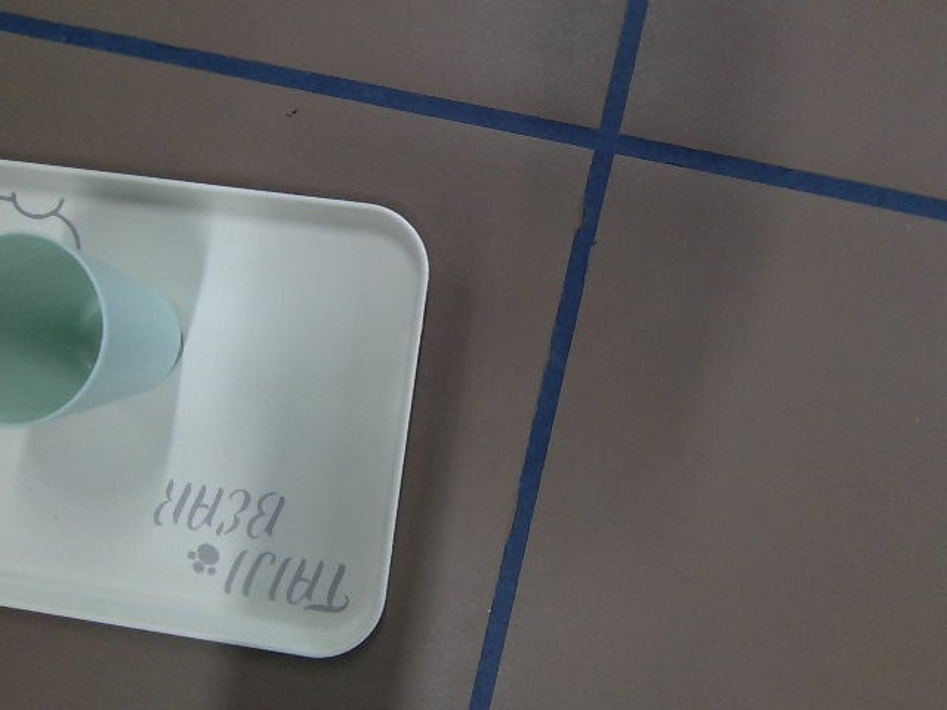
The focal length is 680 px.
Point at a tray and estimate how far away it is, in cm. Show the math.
Position in the image: (298, 445)
Opposite edges: (165, 632), (218, 187)
Size in pixels = sqrt((218 - 165)**2 + (632 - 187)**2) = 448 px
True size ~ 22.6 cm
Distance = focal length * true size / size in pixels = 680 * 22.6 / 448 = 34.3 cm
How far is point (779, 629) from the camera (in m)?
0.33
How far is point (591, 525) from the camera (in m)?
0.34
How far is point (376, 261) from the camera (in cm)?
34.4
